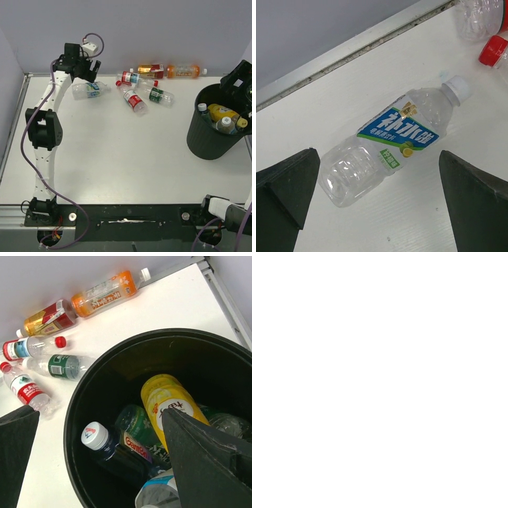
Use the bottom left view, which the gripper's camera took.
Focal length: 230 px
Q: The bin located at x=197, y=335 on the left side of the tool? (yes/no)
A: no
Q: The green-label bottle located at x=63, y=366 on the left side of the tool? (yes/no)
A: yes
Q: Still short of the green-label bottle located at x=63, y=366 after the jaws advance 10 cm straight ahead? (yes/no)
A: yes
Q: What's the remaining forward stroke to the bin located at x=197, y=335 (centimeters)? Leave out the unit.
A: 12
